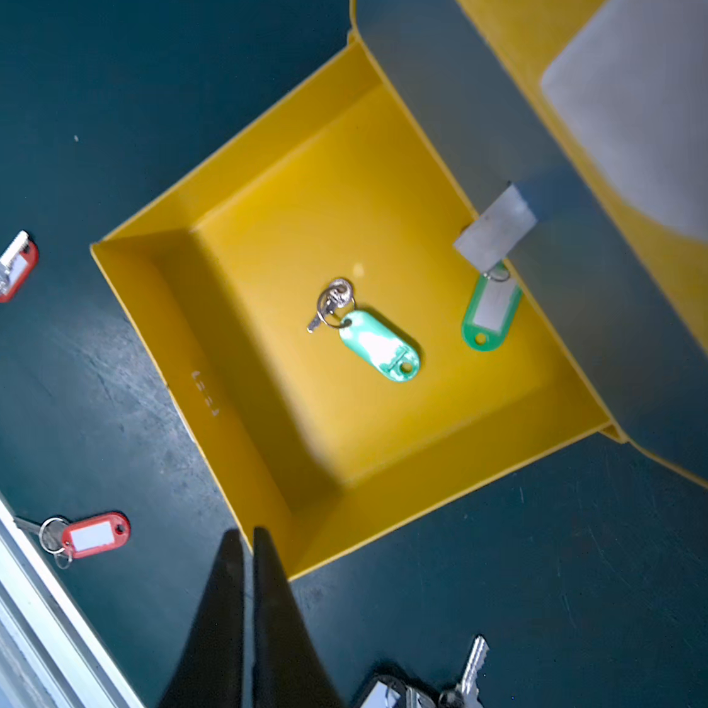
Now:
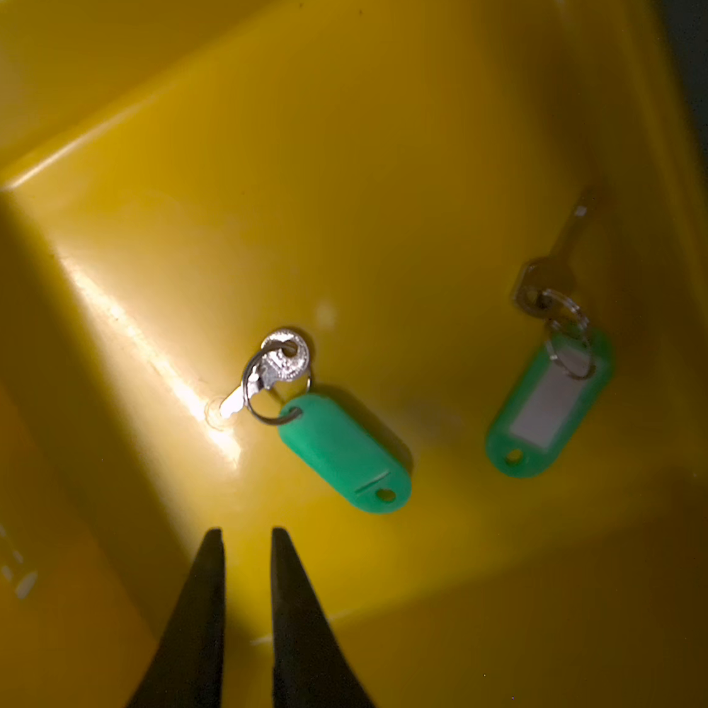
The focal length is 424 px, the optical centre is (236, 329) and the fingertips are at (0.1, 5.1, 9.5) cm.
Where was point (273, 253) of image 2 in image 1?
[327, 242]
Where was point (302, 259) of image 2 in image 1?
[342, 243]
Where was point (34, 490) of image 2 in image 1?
[210, 377]
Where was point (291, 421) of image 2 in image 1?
[347, 327]
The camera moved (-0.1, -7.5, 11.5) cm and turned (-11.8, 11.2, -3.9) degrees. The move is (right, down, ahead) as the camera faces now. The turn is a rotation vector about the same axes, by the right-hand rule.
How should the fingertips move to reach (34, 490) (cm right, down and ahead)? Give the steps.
Match in image 1: (210, 377)
Lens distortion: small
With the camera's turn undone = (210, 377) rotated by (11.8, -11.2, 3.9) degrees = (124, 284)
Parallax in y = 284 - 490 = -206 px
Pixels from centre = 284 - 329 = -45 px
Depth = (focal length × move down - pixels from centre × move ahead) / parallax = (424 × (-7.5) - (-45) × 11.5) / (-206) = (-3180 - (-517.5)) / (-206) = -2662.5 / (-206) = 12.9 cm
Right of the camera ≈ -6.2 cm
Down from the camera ≈ 4.6 cm
Offset = (right, down, depth) - fingertips = (-6.2, 4.6, 12.9) - (0.1, 5.1, 9.5) = (-6.3, -0.5, 3.4) cm
Between the fingers? no
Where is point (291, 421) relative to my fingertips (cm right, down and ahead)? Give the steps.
Match in image 1: (347, 327)
Lens distortion: small
With the camera's turn undone = (347, 327) rotated by (11.8, -11.2, 3.9) degrees = (266, 244)
Parallax in y = 244 - 421 = -177 px
Pixels from centre = 244 - 329 = -85 px
Depth = (focal length × move down - pixels from centre × move ahead) / parallax = (424 × (-7.5) - (-85) × 11.5) / (-177) = (-3180 - (-977.5)) / (-177) = -2202.5 / (-177) = 12.4 cm
Right of the camera ≈ 1.6 cm
Down from the camera ≈ 2.5 cm
Offset = (right, down, depth) - fingertips = (1.6, 2.5, 12.4) - (0.1, 5.1, 9.5) = (1.5, -2.6, 2.9) cm
Between the fingers? no
